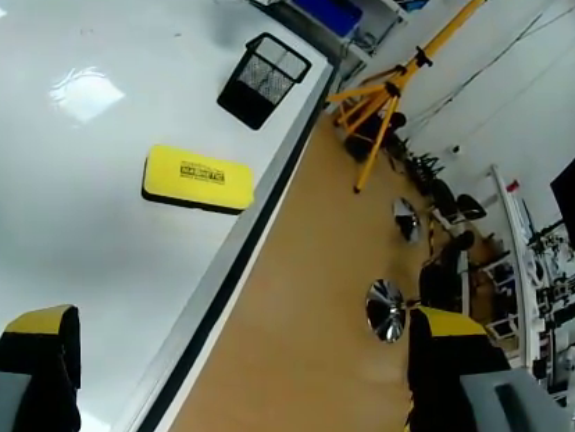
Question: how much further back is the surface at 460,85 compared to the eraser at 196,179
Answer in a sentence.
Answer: Along the optical axis, the surface at 460,85 is offset behind the eraser at 196,179 by 68.3 inches.

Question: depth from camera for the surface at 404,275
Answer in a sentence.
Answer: The distance between the lens and the surface at 404,275 is 71.5 inches.

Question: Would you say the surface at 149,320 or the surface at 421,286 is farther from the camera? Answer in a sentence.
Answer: When the surface at 149,320 and the surface at 421,286 are compared by camera distance, the farther is the surface at 421,286.

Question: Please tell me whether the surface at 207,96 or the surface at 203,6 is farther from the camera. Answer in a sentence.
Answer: Of the two, the surface at 207,96 and the surface at 203,6, the farther is the surface at 203,6.

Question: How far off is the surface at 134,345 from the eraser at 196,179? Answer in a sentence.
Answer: From the eraser at 196,179 to the surface at 134,345 it is 6.3 inches.

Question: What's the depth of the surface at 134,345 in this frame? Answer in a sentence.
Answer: In camera coordinates, the surface at 134,345 has a depth of 7.7 inches.

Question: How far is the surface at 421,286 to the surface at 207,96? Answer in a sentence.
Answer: Measured point to point, the surface at 421,286 and the surface at 207,96 are 52.3 inches apart.

